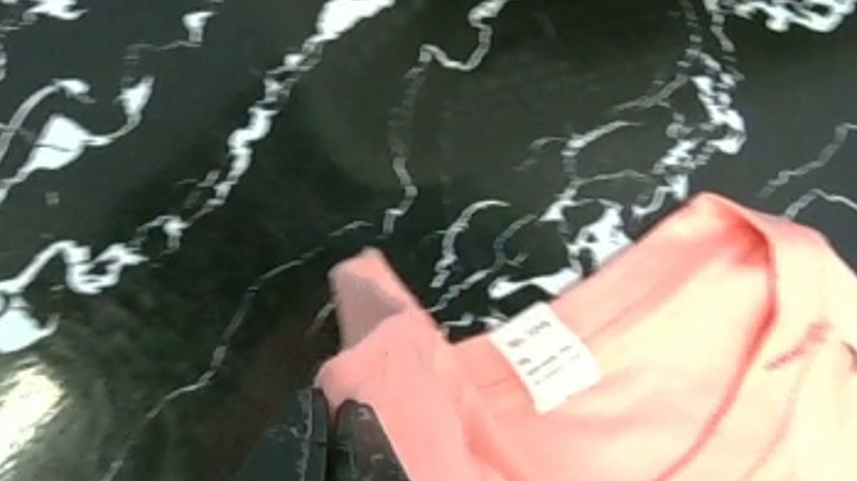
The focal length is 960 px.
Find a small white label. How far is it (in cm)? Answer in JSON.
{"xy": [553, 364], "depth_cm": 32.6}
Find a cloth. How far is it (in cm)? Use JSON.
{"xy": [762, 445], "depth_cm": 33.3}
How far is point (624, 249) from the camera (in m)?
0.342
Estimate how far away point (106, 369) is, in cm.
30.1
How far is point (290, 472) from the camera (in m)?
0.109
